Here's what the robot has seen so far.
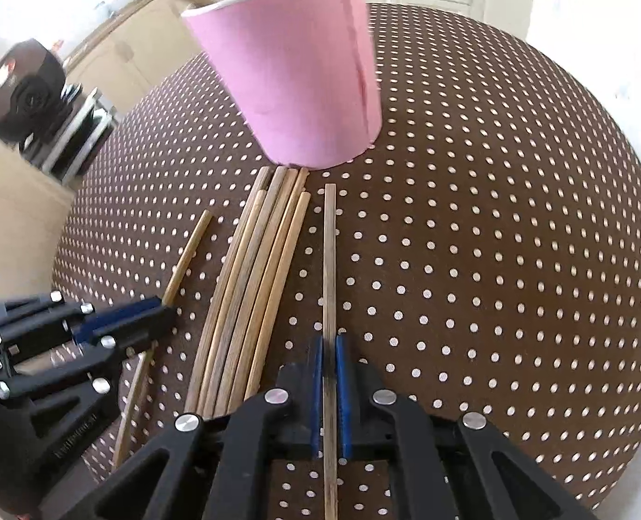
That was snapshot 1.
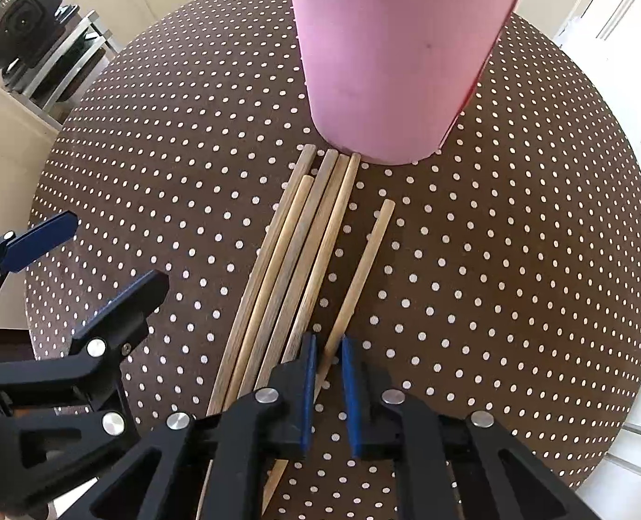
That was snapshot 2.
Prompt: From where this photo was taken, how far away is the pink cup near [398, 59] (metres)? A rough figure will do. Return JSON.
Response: {"result_m": 0.07}

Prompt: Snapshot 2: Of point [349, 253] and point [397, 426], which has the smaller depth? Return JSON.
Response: {"result": "point [397, 426]"}

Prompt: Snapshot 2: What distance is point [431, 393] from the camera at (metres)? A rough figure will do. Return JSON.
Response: {"result_m": 0.11}

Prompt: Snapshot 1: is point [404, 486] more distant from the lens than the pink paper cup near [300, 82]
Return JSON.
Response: {"result": false}

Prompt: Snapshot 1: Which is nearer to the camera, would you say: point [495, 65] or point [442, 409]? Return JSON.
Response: {"result": "point [442, 409]"}

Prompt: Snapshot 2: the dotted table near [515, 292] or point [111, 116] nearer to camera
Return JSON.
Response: {"result": "dotted table near [515, 292]"}

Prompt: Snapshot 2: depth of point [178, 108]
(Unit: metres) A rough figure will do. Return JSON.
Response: {"result_m": 0.15}

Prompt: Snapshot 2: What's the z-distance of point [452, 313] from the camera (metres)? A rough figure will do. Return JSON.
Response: {"result_m": 0.11}

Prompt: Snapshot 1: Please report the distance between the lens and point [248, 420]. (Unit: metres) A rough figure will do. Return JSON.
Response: {"result_m": 0.07}

